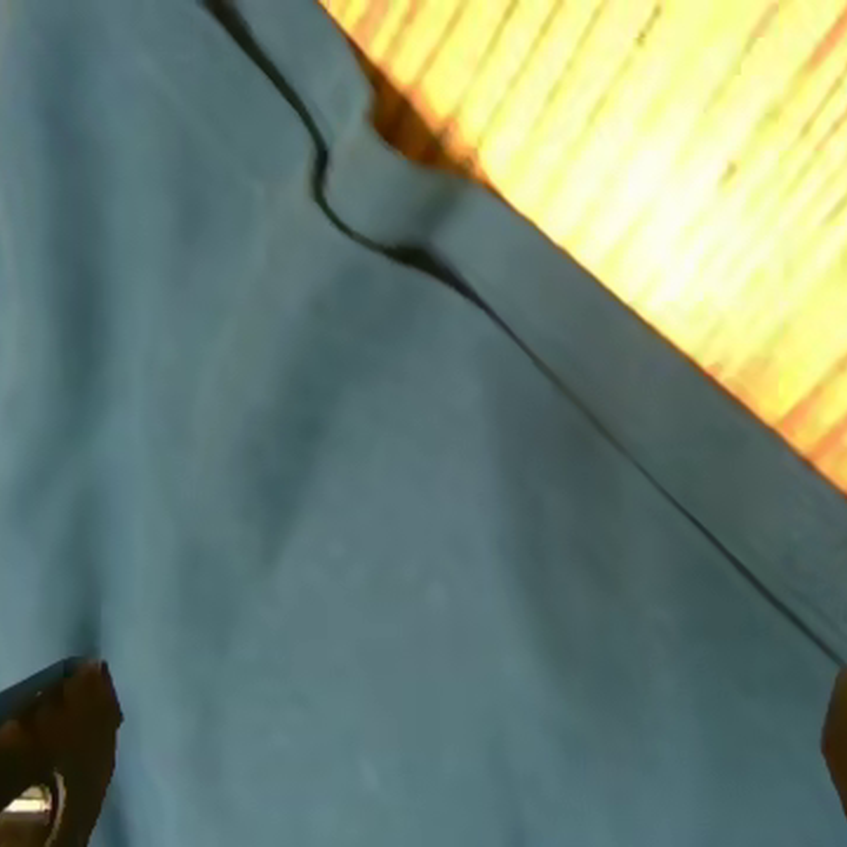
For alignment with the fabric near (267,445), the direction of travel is left.
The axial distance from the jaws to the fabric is 0.12 m.
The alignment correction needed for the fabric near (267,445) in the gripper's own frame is 0.06 m left and 0.02 m down.
